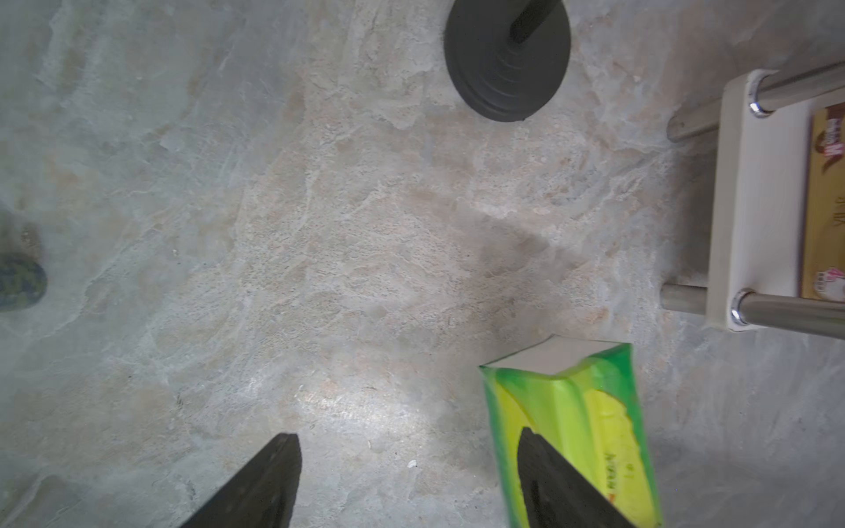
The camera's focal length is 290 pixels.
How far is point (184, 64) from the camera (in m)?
0.219
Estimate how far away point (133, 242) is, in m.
0.224
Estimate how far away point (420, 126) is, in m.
0.253
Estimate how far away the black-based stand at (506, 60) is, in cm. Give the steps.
Physical size ≈ 10.6 cm
Edge pixels: (446, 60), (568, 60)
Apparent size = 568 - 446 = 122 px
Distance from the camera = focal length * physical size / apparent size = 290 * 10.6 / 122 = 25.2 cm
